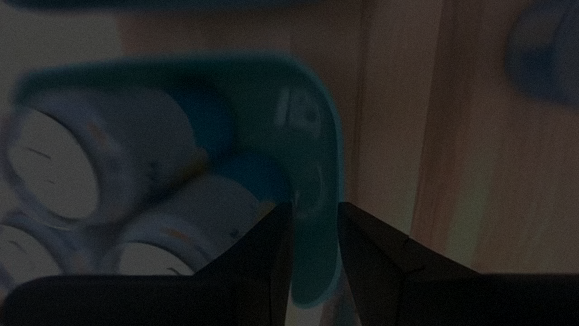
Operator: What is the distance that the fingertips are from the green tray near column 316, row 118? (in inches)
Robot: 4.5 in
